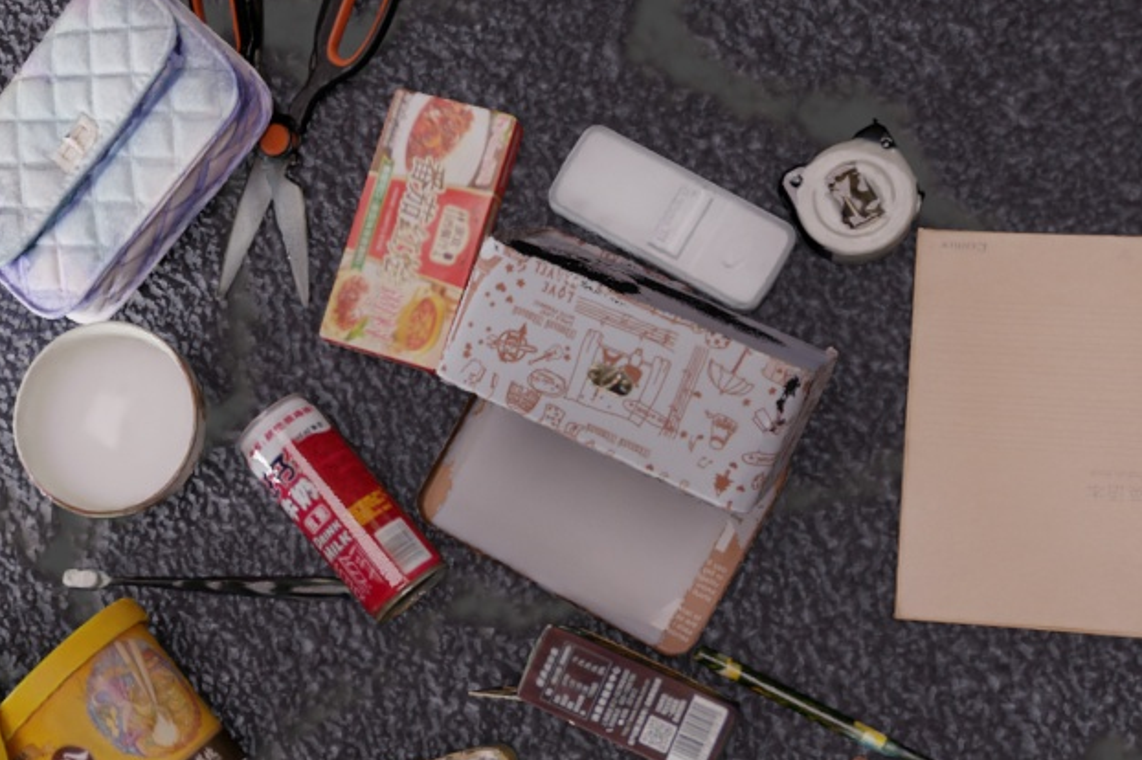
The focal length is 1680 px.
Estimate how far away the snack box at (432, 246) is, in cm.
97.1
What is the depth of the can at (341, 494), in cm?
95.8
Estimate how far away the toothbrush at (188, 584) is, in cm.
99.6
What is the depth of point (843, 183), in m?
0.893
